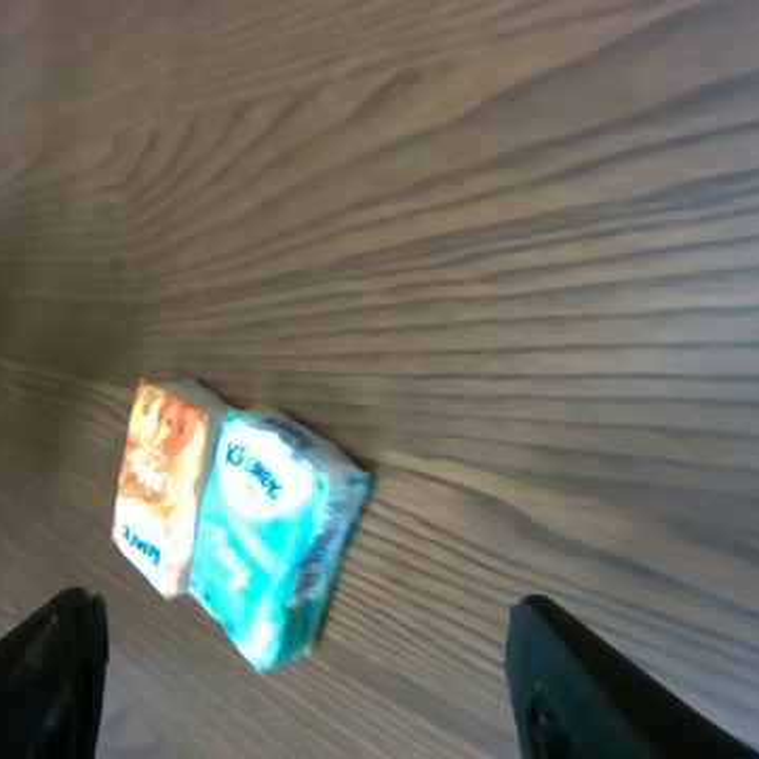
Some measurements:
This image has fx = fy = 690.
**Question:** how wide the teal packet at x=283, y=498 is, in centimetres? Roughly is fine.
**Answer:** 5

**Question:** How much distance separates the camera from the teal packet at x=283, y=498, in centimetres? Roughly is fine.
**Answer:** 21

